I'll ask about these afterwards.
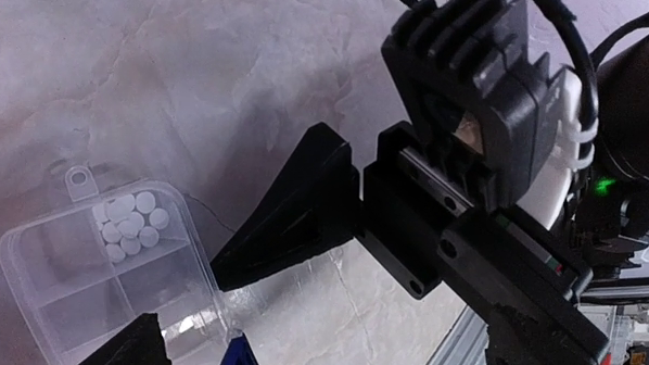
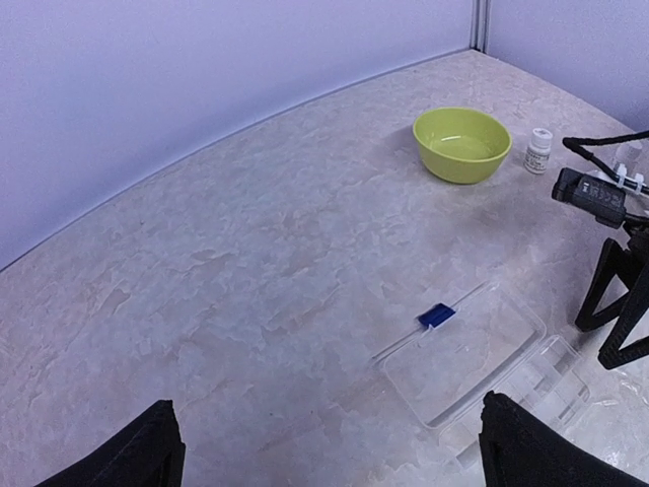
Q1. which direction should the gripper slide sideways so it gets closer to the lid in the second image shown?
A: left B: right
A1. B

